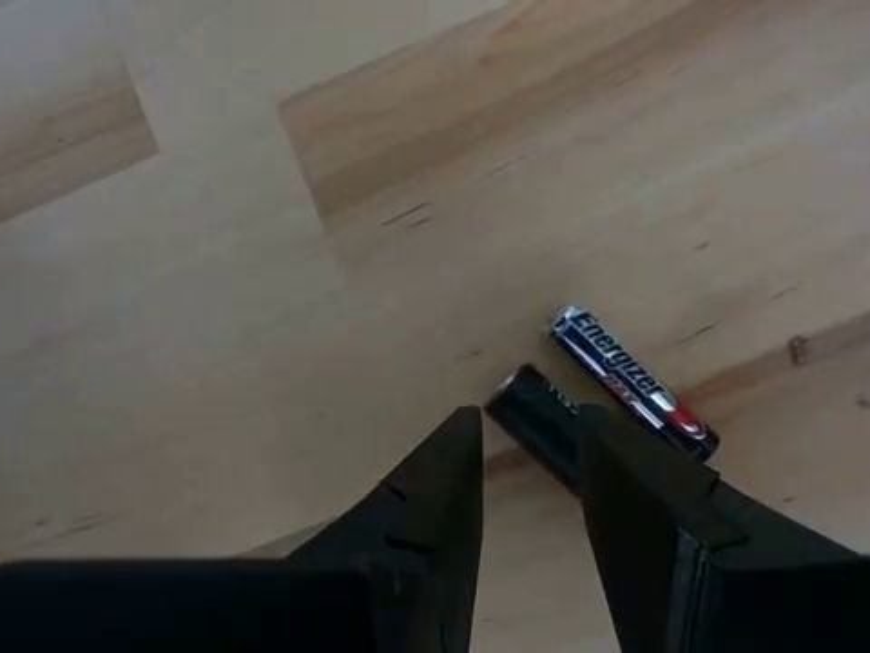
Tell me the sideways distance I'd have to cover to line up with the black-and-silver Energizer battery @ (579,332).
Right by 1.3cm.
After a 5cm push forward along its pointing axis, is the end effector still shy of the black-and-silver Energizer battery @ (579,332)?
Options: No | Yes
No
